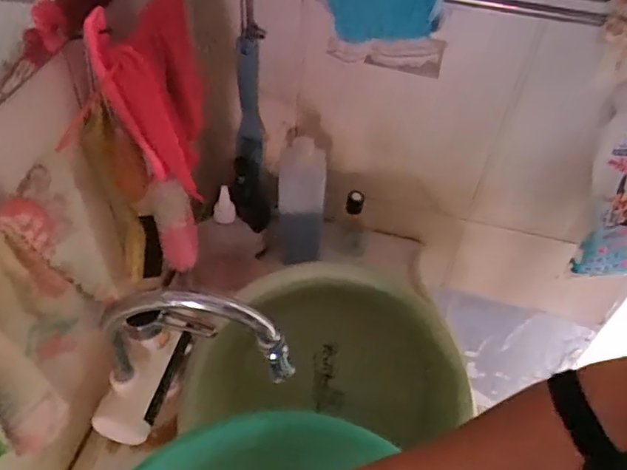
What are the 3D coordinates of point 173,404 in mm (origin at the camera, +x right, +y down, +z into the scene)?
(-164, 198, 662)

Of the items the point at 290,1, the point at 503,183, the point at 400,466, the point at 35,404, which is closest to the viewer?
the point at 35,404

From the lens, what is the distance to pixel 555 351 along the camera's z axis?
967mm

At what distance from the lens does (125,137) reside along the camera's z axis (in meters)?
0.504

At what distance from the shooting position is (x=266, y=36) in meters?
0.649

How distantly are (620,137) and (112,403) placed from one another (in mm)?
584

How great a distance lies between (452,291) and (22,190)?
68.7 centimetres

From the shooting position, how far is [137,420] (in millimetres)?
576

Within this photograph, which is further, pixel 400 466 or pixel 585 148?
pixel 585 148

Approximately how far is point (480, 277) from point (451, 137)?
263 millimetres

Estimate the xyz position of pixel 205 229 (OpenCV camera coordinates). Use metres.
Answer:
(-0.145, -0.007, 0.764)

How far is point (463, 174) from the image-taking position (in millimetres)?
747

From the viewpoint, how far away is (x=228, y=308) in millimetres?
454

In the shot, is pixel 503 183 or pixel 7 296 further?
pixel 503 183

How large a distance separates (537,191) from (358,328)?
0.980ft

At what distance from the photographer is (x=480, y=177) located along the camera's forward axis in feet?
2.457

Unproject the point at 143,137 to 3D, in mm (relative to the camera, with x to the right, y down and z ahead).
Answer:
(-151, -86, 503)

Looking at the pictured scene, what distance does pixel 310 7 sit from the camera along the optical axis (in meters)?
0.604

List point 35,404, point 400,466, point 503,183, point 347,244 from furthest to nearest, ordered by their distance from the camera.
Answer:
point 347,244
point 503,183
point 400,466
point 35,404

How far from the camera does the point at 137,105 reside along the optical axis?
0.471m

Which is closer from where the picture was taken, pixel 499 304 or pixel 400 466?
pixel 400 466

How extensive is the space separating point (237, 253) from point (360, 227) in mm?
191
